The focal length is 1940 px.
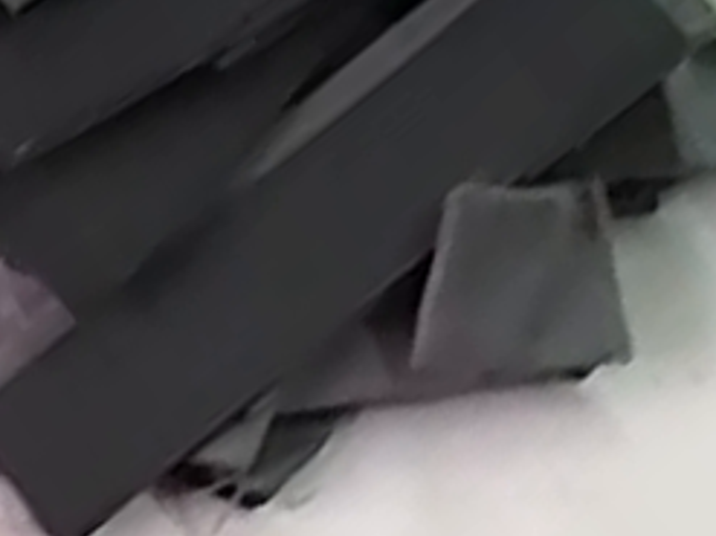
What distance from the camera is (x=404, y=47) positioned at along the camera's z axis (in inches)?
17.79

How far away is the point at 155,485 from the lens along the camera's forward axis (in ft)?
1.395

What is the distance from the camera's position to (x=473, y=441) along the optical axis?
0.449m

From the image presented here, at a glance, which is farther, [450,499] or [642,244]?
[642,244]

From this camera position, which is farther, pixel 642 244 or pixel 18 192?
pixel 642 244

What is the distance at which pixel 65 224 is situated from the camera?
1.370 feet

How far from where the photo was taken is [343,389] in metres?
0.439

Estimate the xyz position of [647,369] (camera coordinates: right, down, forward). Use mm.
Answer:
(69, 24, 465)

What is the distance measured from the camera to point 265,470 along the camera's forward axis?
432 millimetres

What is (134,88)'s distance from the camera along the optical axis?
41.8 centimetres

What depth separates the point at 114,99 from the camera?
417 mm

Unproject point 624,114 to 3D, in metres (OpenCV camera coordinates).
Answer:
(0.063, -0.036, 0.467)

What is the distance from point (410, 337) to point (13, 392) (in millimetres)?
91

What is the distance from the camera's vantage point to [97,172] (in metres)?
0.419

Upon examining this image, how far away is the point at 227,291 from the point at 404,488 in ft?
0.203

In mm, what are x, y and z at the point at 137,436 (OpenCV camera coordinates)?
(-48, 36, 419)

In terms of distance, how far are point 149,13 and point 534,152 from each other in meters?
0.093

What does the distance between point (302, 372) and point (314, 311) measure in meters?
0.014

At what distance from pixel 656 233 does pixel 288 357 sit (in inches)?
4.43
